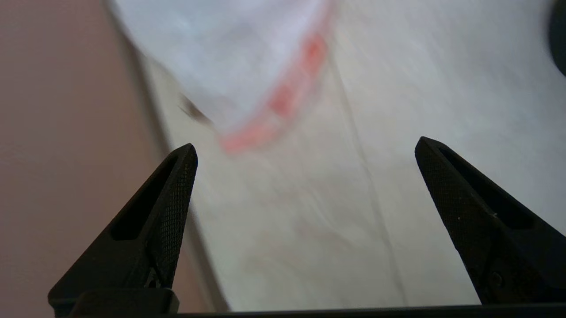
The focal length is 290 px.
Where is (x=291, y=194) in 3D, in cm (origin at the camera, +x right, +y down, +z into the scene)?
(1.2, 5.0, 45.6)

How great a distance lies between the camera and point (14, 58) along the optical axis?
1.022ft

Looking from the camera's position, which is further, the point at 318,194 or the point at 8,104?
the point at 318,194

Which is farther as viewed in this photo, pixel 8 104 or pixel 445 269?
pixel 445 269

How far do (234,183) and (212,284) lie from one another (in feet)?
0.628

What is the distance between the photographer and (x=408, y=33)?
1.258ft

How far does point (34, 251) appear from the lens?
0.292 meters

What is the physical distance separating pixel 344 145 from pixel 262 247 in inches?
8.56

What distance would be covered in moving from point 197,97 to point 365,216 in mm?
296

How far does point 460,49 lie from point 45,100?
1.693 feet

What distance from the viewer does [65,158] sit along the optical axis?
339 millimetres

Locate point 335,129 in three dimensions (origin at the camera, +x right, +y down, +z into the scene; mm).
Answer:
(76, -49, 424)

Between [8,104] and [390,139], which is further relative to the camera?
[390,139]

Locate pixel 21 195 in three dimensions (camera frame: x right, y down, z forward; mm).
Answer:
(-269, 33, 291)

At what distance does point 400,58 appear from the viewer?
0.390m

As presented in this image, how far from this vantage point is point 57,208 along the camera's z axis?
32.0cm

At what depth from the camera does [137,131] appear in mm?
449

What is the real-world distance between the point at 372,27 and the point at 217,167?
1.033 ft

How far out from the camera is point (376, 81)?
1.317ft

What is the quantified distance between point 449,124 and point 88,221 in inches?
18.98

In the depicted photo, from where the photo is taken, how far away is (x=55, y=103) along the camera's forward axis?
0.342m
